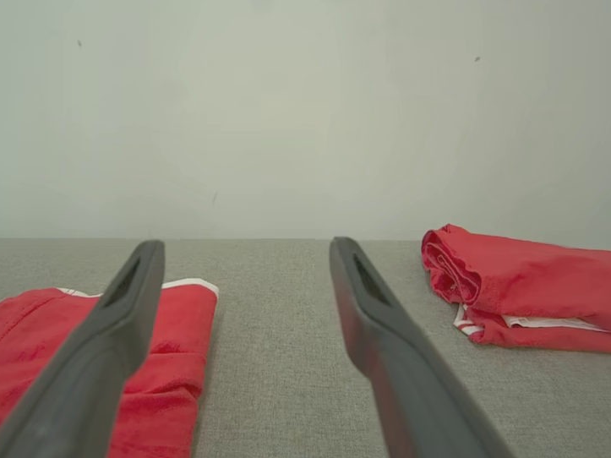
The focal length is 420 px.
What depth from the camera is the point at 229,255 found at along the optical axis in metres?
0.458

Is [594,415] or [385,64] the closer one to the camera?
[594,415]

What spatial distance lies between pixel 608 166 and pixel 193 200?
0.630 meters

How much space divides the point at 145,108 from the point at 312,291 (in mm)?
419

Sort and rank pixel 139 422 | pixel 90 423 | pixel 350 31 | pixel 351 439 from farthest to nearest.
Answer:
pixel 350 31
pixel 351 439
pixel 139 422
pixel 90 423

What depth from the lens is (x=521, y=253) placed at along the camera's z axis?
0.391 m

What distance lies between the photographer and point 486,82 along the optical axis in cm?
60.8

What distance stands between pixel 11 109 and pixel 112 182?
19.5 cm

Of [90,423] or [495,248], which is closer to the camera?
[90,423]

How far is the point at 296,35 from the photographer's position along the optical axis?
1.920ft

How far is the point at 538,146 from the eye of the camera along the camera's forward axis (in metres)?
0.640

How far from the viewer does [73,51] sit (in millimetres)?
588

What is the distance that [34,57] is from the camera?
0.591 meters

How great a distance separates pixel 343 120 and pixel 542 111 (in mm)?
279

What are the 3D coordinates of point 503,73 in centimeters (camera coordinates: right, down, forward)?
(27.1, -21.4, 60.4)

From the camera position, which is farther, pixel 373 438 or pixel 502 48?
pixel 502 48

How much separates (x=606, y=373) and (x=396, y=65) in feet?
1.474

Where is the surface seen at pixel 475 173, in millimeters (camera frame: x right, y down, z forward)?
(253, -83, 654)

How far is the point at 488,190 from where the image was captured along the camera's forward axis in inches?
26.11

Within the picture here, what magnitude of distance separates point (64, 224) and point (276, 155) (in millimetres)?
392

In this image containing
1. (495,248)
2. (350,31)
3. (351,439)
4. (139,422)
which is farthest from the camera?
(350,31)

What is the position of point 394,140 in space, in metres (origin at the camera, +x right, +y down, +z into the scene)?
(0.130, -0.131, 0.636)

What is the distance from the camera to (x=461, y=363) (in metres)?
0.309
